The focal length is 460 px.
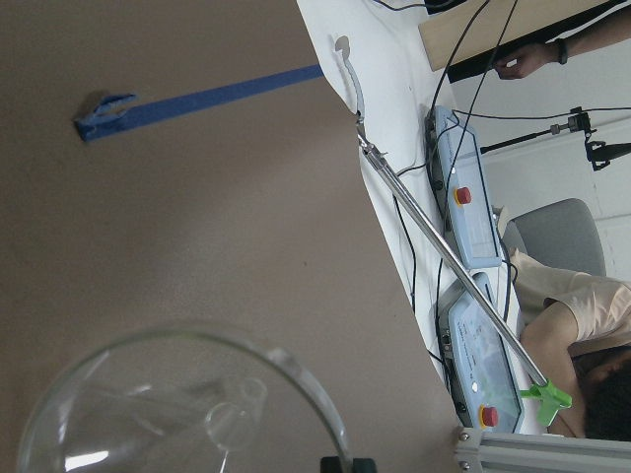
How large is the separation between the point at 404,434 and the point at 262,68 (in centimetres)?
30.6

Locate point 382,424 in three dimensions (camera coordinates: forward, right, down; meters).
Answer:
(0.356, 0.051, 0.144)

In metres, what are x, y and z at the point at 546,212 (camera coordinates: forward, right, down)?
(1.723, 0.867, -0.101)

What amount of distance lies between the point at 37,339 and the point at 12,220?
0.154 feet

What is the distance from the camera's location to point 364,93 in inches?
25.95

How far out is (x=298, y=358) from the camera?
293mm

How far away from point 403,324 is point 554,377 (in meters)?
0.803

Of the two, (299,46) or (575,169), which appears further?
(575,169)

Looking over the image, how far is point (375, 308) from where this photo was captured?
0.377 metres

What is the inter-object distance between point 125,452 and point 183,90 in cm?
18.4

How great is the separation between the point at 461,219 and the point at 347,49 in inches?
13.76

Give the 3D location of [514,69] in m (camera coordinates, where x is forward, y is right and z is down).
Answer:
(1.264, 0.547, -0.469)

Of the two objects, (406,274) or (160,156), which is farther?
(406,274)

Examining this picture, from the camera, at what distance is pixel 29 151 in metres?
0.184

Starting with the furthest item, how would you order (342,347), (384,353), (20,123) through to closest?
(384,353) > (342,347) > (20,123)

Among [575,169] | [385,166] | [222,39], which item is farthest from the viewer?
[575,169]

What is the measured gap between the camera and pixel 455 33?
2.893 ft

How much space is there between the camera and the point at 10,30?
18.5 centimetres

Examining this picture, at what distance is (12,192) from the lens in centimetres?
17.7

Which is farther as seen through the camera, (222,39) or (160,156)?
(222,39)

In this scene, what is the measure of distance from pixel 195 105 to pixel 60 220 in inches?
4.09

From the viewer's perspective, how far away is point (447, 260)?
2.275 feet

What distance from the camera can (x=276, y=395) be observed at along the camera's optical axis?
0.879 feet
